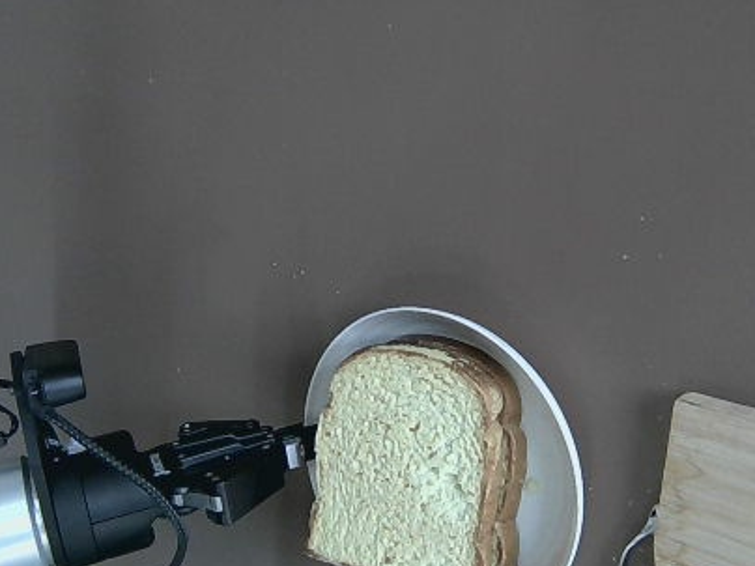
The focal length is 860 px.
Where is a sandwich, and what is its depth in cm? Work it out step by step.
Location: (406, 469)
Edge pixels: (316, 465), (523, 479)
Size in the image = sqrt((523 - 316)^2 + (479 - 465)^2) = 207 px
Real size: about 12.6 cm
Depth = focal length * real size / size in the image = 860 * 12.6 / 207 = 52.3 cm
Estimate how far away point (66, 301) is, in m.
0.81
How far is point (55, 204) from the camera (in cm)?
80.1
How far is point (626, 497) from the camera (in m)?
0.47
